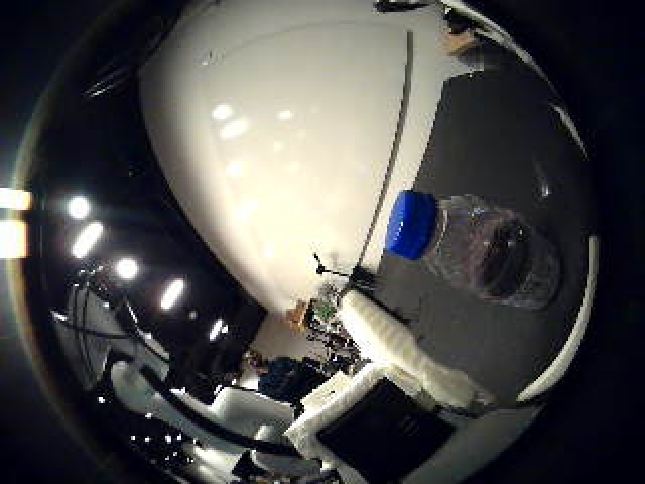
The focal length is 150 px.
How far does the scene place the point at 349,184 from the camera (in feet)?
2.98

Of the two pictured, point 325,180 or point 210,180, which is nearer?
point 325,180

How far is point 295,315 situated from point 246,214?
6.796 ft

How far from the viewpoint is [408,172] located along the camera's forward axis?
0.72m

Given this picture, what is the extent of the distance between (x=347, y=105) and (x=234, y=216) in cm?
156.2

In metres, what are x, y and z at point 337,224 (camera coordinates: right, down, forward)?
(0.126, -0.105, 1.189)

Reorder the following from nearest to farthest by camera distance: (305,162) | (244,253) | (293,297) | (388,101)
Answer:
(388,101)
(305,162)
(244,253)
(293,297)

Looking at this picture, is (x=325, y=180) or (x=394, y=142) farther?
(x=325, y=180)

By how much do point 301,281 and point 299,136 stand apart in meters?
1.79

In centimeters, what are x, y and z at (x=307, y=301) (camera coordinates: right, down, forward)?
(-24.5, 113.5, 271.6)

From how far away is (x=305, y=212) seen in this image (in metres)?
1.22

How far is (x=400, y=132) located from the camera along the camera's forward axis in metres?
0.60

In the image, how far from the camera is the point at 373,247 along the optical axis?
3.997 feet

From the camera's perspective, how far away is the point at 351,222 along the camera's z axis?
1123mm

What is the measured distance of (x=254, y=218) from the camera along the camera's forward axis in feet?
4.97

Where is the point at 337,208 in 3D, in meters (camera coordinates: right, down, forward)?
(0.115, -0.207, 1.075)

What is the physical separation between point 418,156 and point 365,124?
11.82 inches

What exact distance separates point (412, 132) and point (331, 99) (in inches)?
15.93

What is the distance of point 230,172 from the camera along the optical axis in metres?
1.19

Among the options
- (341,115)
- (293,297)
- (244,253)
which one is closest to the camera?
(341,115)

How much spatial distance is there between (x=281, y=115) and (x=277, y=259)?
156.4 cm

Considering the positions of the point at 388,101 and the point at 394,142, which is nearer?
the point at 388,101

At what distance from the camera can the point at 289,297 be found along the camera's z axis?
2.82 metres
